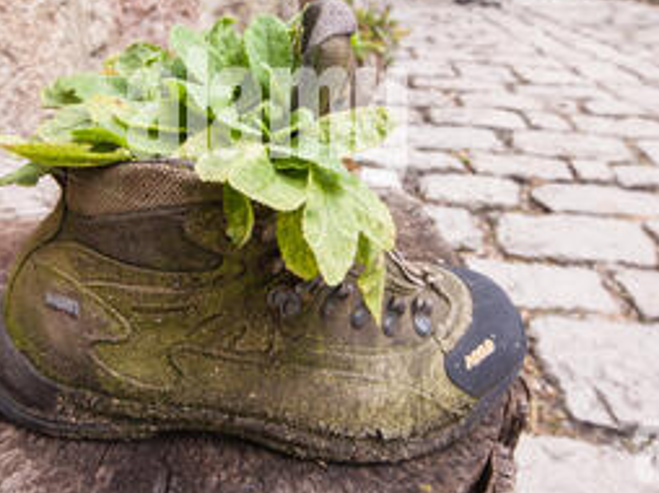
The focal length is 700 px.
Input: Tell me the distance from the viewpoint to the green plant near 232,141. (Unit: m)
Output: 0.369 m.
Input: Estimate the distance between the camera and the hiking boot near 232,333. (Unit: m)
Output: 0.390 m.
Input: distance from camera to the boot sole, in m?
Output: 0.386 m.
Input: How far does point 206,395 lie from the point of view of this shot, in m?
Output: 0.384 m.
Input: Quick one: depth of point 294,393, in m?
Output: 0.382 m.
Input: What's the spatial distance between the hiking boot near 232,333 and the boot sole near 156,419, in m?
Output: 0.062 m.
